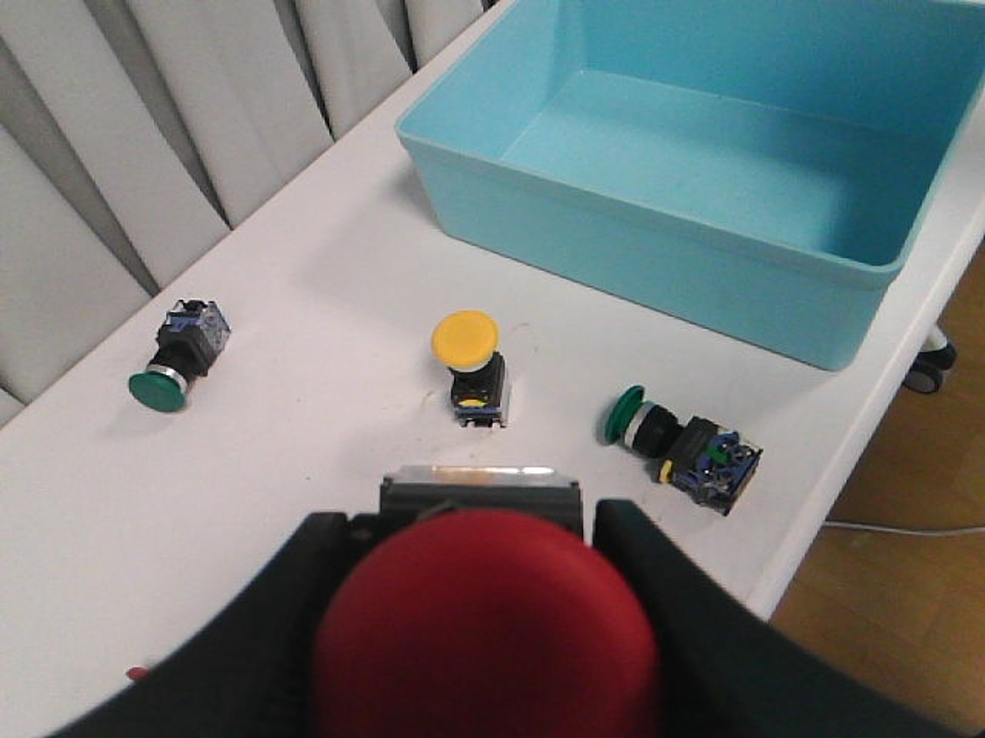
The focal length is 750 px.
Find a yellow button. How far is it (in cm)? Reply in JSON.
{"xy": [467, 337], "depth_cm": 40.9}
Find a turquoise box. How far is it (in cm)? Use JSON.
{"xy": [719, 162], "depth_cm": 55.5}
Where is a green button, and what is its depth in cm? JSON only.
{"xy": [151, 388], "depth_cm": 48.3}
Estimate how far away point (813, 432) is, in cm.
41.9
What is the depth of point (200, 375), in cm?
52.3
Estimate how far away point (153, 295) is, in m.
0.587
